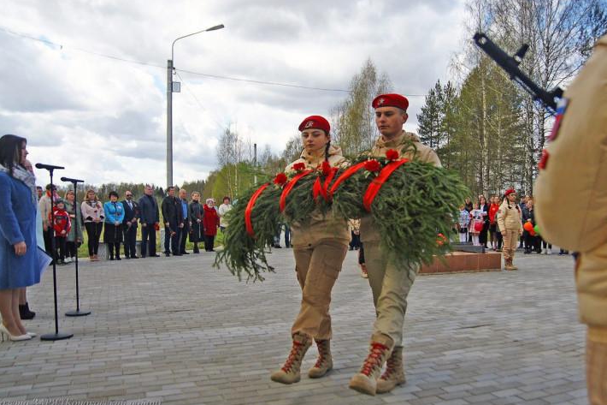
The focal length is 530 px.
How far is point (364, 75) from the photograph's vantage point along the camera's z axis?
45.1m

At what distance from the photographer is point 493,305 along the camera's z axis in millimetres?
7734

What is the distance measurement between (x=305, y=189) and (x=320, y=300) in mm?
896

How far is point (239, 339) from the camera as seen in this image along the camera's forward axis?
5770mm

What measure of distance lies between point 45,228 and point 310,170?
1187 centimetres

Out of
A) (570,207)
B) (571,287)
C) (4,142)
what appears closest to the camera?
(570,207)

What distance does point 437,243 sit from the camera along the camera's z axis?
3713mm

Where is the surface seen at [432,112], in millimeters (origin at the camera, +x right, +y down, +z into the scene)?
(11691, -8152, 48257)

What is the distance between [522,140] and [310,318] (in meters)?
24.5

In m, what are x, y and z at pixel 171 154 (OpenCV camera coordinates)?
(-4.66, -1.69, 18.86)

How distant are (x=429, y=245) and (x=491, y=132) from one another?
28106 mm

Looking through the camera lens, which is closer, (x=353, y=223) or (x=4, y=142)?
(x=353, y=223)

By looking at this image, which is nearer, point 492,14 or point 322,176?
point 322,176

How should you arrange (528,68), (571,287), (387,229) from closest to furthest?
(387,229) → (571,287) → (528,68)

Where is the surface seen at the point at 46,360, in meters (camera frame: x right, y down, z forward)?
(-2.39, 1.47, 5.00)

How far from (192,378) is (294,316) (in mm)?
2749

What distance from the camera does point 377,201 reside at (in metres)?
3.85

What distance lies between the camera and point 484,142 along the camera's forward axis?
31.3m

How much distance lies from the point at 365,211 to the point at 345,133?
42573mm

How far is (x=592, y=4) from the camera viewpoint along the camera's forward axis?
71.1 feet

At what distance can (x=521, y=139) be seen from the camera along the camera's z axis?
86.7 ft

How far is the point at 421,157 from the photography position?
13.8ft

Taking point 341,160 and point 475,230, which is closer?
point 341,160
